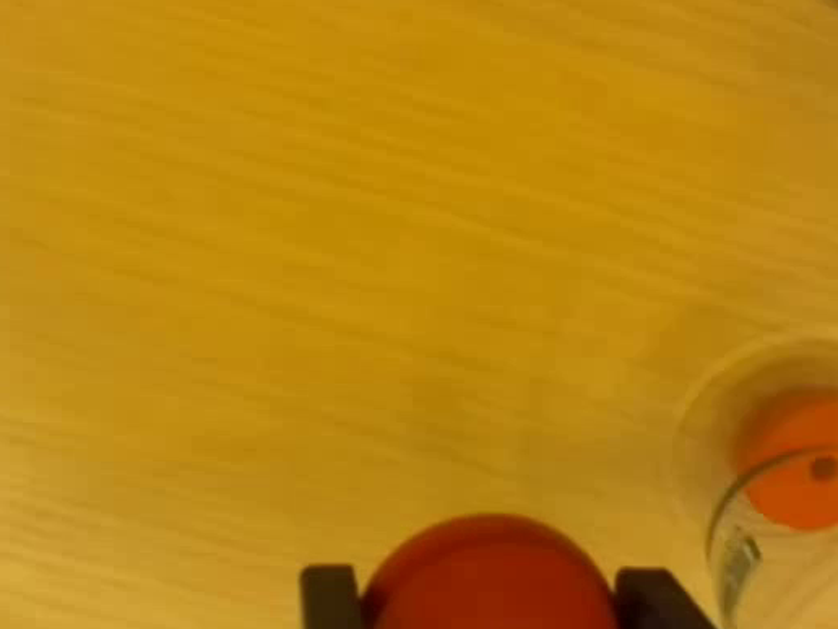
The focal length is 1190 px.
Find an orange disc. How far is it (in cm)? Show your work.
Pixel: (814, 455)
Edges: (815, 390), (815, 529)
Apparent span = 529 - 390 = 139 px
Actual span ~ 3.5 cm
Distance from the camera = focal length * actual span / apparent span = 1190 * 3.5 / 139 = 30.0 cm
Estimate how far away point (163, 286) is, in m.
0.29
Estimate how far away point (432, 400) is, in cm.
30.4
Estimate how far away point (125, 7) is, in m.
0.26
